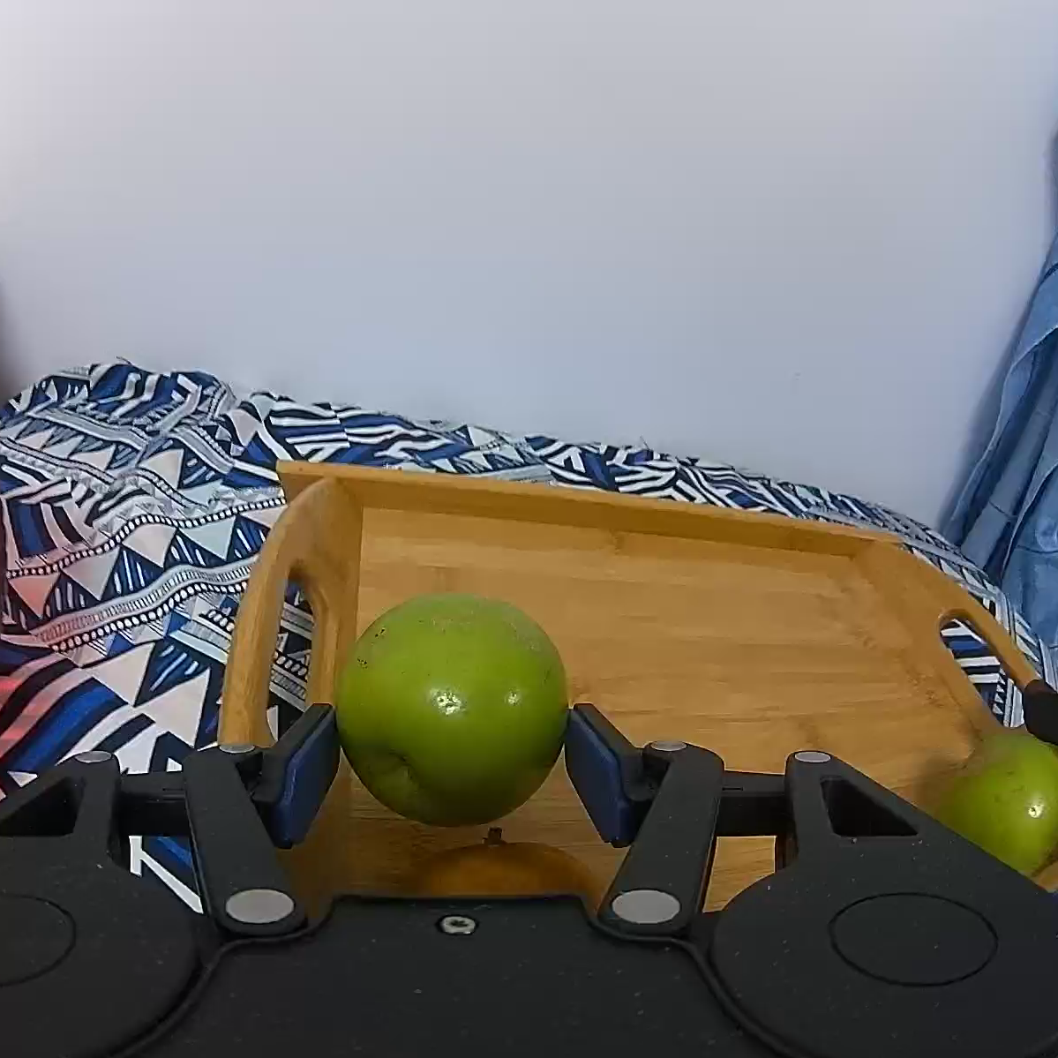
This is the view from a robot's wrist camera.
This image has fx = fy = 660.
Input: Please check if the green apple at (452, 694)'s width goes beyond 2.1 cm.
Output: yes
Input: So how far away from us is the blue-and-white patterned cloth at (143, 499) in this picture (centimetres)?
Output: 29.7 cm
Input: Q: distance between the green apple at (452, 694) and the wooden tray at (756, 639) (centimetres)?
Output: 20.1 cm
